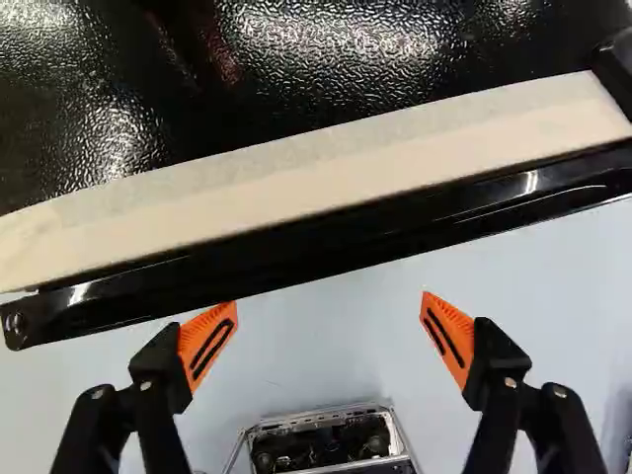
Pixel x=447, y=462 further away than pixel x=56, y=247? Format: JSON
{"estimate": true}
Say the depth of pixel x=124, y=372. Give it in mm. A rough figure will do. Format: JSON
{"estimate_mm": 919}
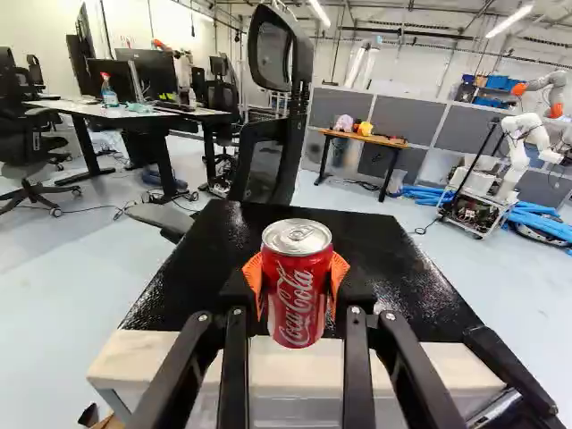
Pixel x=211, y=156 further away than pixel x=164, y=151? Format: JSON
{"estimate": true}
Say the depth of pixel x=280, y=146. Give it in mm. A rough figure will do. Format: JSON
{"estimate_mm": 680}
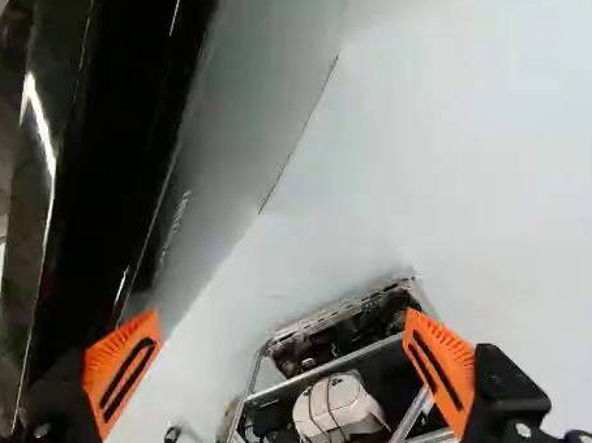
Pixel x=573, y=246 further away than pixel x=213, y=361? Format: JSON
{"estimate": false}
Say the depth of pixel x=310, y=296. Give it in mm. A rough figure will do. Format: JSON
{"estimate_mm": 1013}
